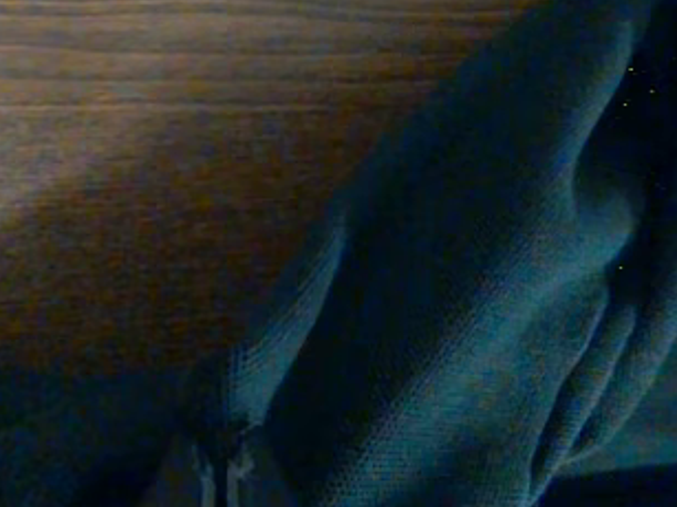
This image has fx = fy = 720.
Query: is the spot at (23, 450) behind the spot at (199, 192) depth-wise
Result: No
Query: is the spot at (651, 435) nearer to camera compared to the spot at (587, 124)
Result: No
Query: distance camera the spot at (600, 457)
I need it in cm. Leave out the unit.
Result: 22.1
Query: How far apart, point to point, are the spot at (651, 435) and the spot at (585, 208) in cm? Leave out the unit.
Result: 8.4
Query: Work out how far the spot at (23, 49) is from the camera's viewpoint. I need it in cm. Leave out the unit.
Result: 15.2
